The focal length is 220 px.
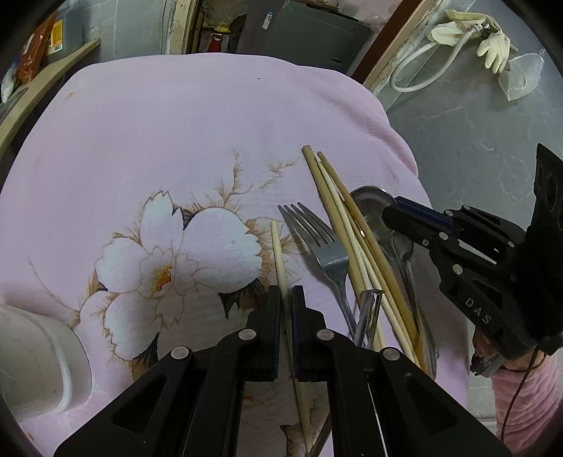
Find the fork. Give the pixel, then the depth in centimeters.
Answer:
(323, 253), 13.4 centimeters

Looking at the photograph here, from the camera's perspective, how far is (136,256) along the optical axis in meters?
0.100

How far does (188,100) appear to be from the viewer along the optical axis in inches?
6.20

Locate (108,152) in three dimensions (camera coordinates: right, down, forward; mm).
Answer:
(-132, -64, 114)

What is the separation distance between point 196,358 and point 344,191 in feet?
0.486

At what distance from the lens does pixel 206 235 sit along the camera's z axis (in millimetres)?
119

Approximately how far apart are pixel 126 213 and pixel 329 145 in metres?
0.181

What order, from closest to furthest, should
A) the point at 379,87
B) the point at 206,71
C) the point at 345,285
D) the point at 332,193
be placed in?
the point at 345,285
the point at 332,193
the point at 206,71
the point at 379,87

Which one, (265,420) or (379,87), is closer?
(265,420)

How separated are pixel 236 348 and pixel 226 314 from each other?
42 mm

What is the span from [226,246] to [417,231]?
0.406ft

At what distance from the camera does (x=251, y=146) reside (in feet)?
0.519

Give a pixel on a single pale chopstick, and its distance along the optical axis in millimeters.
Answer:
(277, 253), 133 millimeters

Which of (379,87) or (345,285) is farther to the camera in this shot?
(379,87)

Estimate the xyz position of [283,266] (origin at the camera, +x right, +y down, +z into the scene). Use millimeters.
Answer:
(0, 18, 131)

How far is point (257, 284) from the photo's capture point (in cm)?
12.0

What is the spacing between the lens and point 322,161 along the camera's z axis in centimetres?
17.4

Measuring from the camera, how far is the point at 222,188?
135 millimetres

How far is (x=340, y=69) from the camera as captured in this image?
2.869 feet
